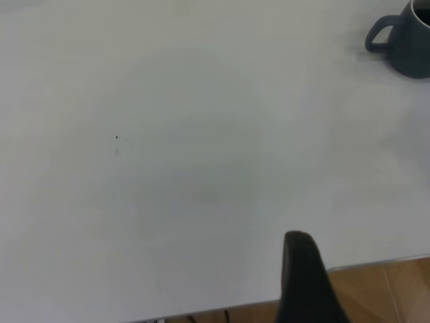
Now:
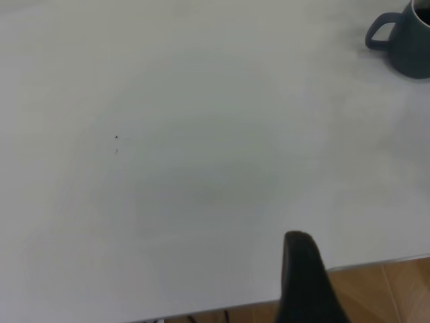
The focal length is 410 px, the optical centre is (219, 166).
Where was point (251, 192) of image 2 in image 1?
[251, 192]
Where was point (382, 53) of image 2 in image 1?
[382, 55]
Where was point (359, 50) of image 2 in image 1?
[359, 53]
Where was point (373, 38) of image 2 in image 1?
[373, 42]
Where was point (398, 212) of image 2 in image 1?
[398, 213]
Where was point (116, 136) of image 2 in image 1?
[116, 137]
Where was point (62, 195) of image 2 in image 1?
[64, 195]
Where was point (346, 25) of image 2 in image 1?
[346, 27]
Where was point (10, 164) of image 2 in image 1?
[12, 165]
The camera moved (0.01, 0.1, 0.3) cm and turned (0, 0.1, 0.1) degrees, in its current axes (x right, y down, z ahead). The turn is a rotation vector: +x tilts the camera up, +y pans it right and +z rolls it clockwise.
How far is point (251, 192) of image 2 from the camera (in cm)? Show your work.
Match in image 1: (251, 192)
Lens distortion: small
Without the rotation = (251, 192) rotated by (0, -0.1, -0.1) degrees = (250, 192)
Disparity in x = 250 - 251 = -1 px, too small to triangulate
Depth by eye ~ 50.1 cm
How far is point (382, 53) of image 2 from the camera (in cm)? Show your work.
Match in image 1: (382, 55)
Lens distortion: small
Without the rotation = (382, 55) rotated by (0, -0.1, -0.1) degrees = (381, 55)
Disparity in y = 55 - 53 = 2 px, too small to triangulate
Depth by eye ~ 58.4 cm
